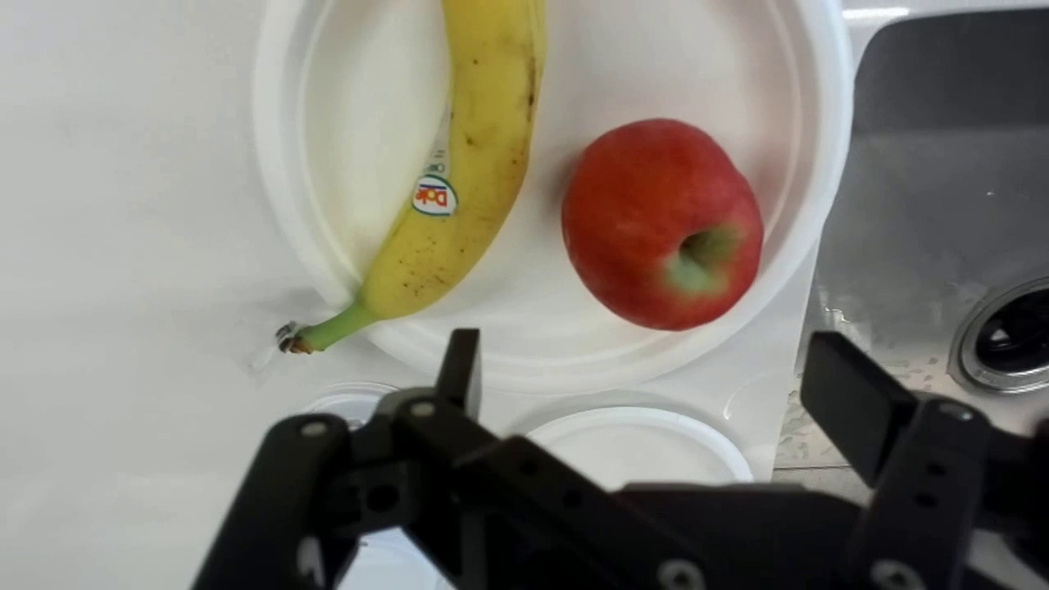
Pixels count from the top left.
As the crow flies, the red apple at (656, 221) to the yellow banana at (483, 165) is 6.5 centimetres.
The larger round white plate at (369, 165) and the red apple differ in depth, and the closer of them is the red apple.
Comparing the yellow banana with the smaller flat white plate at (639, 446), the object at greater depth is the smaller flat white plate.
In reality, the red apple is 6.4 centimetres wide.
